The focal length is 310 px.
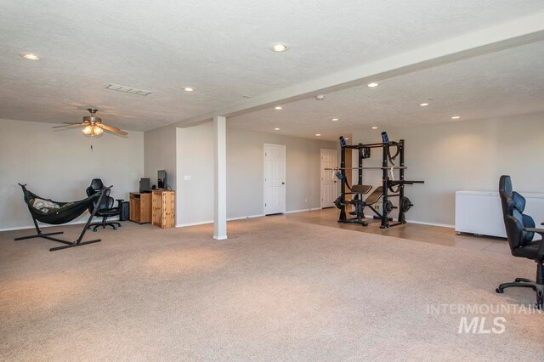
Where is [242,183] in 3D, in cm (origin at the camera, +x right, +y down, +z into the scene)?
(-79, 8, 837)

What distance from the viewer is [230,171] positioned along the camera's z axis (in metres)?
8.12

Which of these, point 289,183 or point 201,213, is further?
point 289,183

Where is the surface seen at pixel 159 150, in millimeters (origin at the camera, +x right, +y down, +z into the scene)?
(-2800, -750, 7707)

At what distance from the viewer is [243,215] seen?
8422mm

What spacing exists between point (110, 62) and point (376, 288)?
3741 millimetres

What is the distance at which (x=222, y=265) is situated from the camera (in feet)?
13.5

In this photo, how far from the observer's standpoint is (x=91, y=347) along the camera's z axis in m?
2.22

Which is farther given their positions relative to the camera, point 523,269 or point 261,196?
point 261,196

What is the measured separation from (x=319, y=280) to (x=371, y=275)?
68 centimetres

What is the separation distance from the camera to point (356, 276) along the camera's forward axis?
3.69m

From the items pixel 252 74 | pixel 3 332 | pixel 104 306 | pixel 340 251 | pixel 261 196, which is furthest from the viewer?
pixel 261 196

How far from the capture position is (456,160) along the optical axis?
697cm

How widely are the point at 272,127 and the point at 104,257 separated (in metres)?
4.81

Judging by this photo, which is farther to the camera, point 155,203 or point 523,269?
point 155,203

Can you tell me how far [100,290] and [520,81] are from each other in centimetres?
561

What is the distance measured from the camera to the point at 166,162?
7.40m

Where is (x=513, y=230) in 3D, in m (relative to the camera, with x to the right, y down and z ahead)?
(2.36, 0.49, 3.03)

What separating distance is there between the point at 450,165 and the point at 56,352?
7595mm

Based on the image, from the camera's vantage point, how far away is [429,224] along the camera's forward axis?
7.36 metres

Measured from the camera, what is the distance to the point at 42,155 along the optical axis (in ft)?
22.9

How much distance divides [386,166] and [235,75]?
4.73m

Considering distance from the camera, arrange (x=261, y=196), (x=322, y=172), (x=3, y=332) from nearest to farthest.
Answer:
(x=3, y=332), (x=261, y=196), (x=322, y=172)
